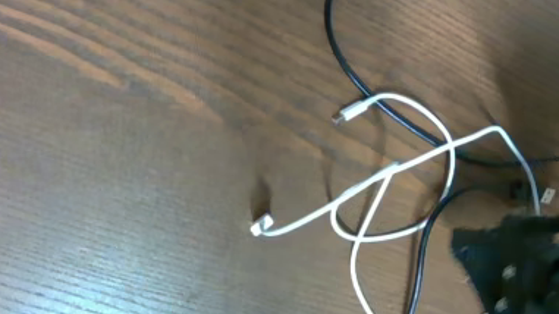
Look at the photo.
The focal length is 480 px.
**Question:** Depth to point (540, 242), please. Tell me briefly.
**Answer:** Along the camera's viewing axis, point (540, 242) is 0.230 m out.

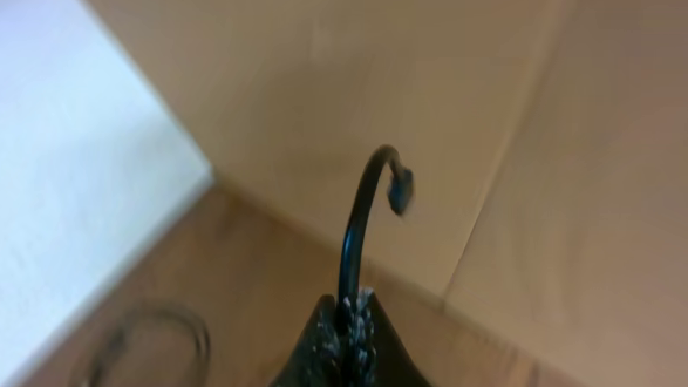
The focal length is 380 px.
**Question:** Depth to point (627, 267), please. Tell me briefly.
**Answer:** Along the camera's viewing axis, point (627, 267) is 0.231 m out.

